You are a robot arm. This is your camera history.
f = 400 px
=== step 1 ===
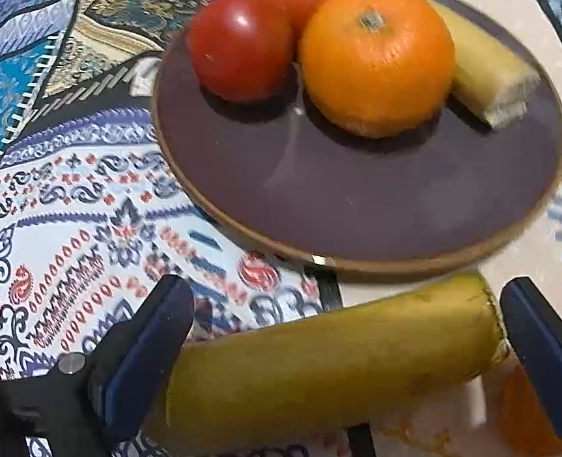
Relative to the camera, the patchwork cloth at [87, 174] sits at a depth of 16.3cm.
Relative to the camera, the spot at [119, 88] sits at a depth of 18.2cm.
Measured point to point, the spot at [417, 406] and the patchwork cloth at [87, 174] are 15.9cm apart.
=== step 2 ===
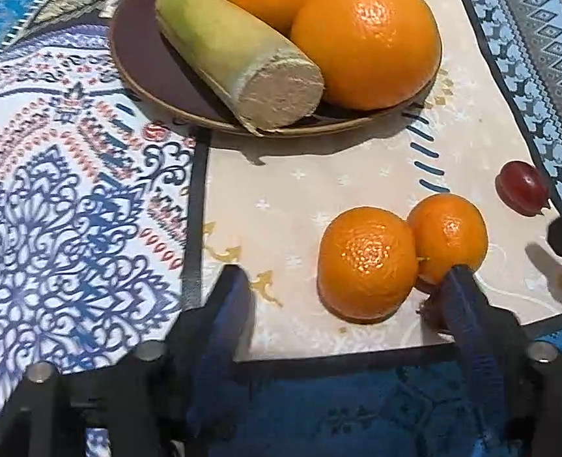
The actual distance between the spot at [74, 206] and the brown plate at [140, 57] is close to 8.1cm.
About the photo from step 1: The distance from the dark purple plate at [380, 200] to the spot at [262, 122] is 6.1cm.
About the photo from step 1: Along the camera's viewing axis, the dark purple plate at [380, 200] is 14.9cm out.
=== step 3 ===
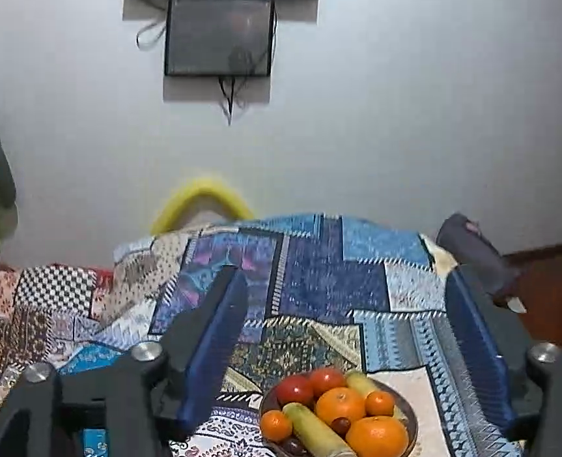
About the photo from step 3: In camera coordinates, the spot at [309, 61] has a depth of 147.0cm.
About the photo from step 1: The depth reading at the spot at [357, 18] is 13.1cm.
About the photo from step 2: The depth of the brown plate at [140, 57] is 18.1cm.
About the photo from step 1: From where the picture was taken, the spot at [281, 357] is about 10.0cm away.
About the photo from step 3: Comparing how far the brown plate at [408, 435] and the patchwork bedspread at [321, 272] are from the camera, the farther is the patchwork bedspread.
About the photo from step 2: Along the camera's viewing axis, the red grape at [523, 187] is 15.5cm out.
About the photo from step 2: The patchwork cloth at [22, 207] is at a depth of 15.9cm.
